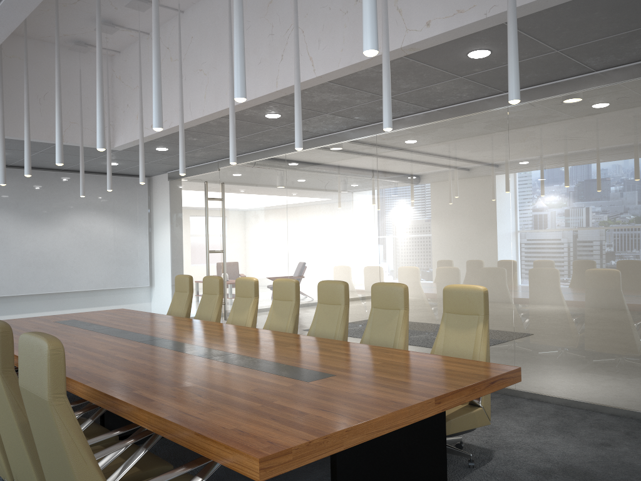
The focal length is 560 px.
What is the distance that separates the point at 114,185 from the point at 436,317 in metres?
8.15

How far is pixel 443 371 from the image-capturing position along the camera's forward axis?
3836mm

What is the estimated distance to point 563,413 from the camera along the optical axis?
18.8ft

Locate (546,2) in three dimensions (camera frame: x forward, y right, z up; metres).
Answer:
(4.00, 1.63, 1.71)

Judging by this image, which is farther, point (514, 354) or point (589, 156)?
point (514, 354)

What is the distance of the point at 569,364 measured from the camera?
234 inches

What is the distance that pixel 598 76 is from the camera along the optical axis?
5.68 meters

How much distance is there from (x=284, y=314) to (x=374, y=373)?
2.86 meters

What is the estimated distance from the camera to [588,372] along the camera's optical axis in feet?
19.1

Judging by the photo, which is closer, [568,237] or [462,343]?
[462,343]

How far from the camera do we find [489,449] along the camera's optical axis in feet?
15.7

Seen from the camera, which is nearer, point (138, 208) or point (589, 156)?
point (589, 156)

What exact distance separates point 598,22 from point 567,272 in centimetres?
262

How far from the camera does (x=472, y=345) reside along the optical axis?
15.7 ft

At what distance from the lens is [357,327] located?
26.8ft

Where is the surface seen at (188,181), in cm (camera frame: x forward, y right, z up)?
(1163, -277, 124)

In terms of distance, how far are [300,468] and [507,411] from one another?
2.52 metres

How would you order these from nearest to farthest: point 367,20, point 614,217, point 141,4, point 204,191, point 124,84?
point 367,20
point 614,217
point 141,4
point 124,84
point 204,191

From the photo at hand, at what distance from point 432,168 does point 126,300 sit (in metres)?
8.22

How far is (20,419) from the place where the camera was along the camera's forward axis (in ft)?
9.69

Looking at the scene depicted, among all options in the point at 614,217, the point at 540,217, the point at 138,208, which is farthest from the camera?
the point at 138,208

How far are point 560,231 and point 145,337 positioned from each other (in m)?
4.52

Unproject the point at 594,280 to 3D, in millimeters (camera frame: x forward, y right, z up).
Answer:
(5754, 2839, -419)
